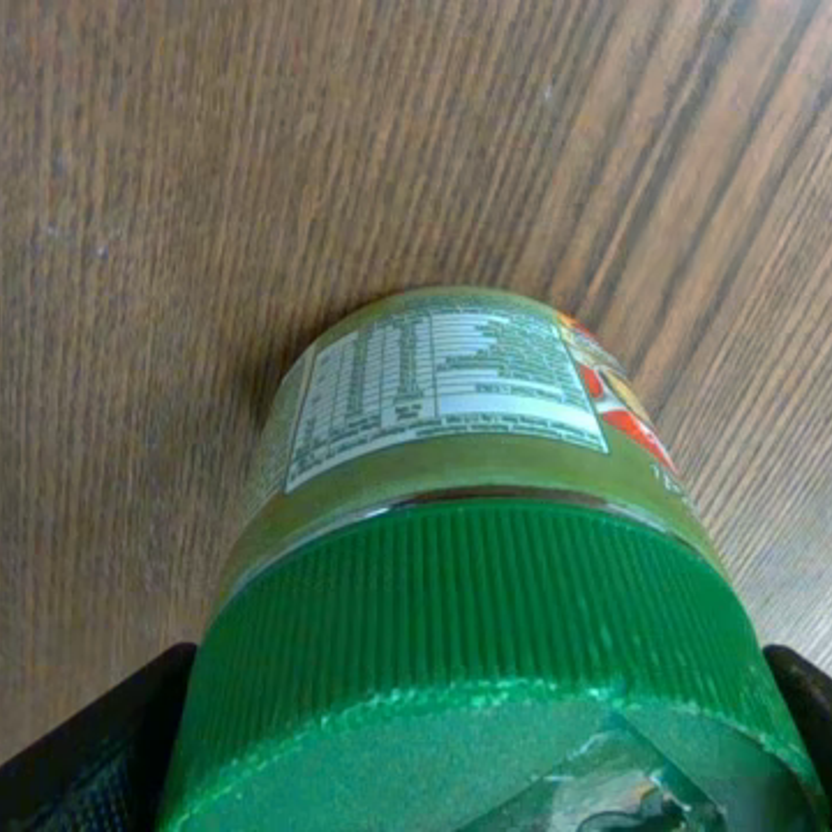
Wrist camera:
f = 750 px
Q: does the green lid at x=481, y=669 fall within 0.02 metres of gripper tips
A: No.
